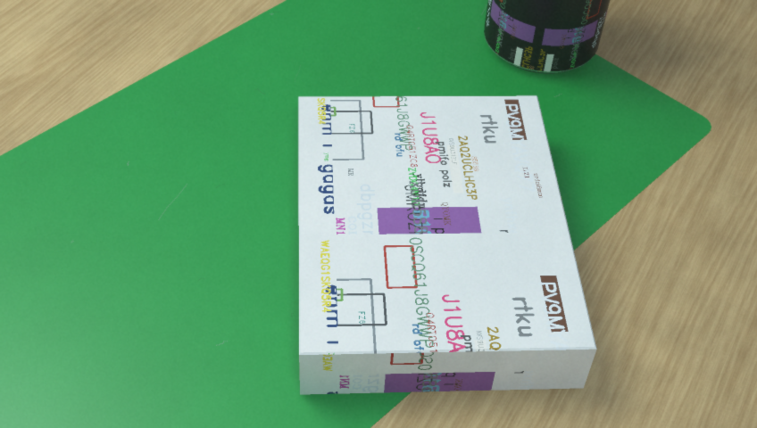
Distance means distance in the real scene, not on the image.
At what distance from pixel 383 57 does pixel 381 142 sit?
0.118m

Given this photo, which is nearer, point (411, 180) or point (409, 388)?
point (409, 388)

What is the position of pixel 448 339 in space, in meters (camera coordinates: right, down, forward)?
(0.032, 0.057, 0.469)

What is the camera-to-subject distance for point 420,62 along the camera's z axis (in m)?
0.653

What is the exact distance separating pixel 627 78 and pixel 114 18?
0.329 m

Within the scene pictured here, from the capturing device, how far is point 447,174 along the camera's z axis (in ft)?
1.770

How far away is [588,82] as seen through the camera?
2.122 feet

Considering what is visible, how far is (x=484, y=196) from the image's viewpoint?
530mm

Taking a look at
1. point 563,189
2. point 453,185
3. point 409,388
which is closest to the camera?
point 409,388

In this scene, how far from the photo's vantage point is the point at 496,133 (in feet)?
1.845

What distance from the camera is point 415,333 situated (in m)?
0.470

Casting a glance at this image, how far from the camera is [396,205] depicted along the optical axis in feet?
1.716

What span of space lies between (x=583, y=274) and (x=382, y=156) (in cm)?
12.2

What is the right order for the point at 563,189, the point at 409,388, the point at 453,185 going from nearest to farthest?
the point at 409,388 < the point at 453,185 < the point at 563,189

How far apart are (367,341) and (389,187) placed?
97 mm

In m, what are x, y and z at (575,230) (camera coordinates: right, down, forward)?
(0.106, 0.009, 0.562)

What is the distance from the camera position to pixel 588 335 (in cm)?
47.3

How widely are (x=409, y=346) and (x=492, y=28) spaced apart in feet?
0.853

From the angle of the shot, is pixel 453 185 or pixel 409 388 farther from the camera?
pixel 453 185

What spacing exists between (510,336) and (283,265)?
5.14 inches

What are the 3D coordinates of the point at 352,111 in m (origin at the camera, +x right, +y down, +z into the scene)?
(-0.014, -0.056, 0.569)

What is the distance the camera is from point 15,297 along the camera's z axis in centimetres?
51.6
